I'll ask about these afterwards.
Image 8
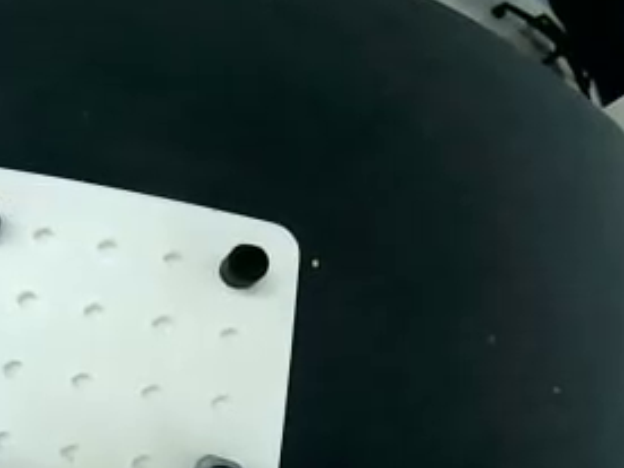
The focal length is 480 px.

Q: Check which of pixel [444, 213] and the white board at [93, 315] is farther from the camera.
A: Pixel [444, 213].
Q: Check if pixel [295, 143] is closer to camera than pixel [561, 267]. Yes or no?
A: Yes.
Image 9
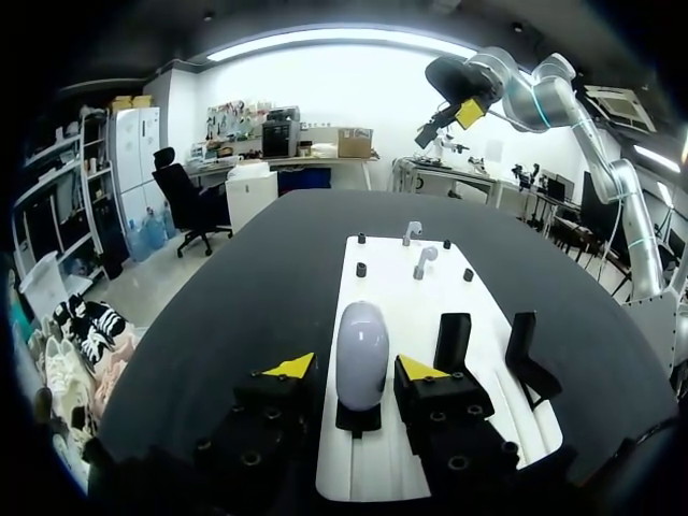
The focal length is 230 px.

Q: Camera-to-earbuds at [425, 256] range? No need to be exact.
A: 0.22 m.
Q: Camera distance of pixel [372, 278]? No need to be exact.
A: 0.23 m.
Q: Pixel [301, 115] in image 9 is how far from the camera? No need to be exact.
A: 2.42 m.
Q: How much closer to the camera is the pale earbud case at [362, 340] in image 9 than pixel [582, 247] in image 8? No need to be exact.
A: 0.17 m.
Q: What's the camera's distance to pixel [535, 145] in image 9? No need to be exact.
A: 2.37 m.
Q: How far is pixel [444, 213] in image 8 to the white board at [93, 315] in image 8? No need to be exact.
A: 0.15 m.
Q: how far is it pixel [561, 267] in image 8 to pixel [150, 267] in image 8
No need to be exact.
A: 0.21 m.
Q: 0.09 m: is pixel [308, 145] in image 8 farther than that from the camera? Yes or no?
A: Yes.
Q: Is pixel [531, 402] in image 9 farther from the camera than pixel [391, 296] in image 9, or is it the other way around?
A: Pixel [391, 296] in image 9.
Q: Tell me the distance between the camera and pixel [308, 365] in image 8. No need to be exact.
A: 0.15 m.
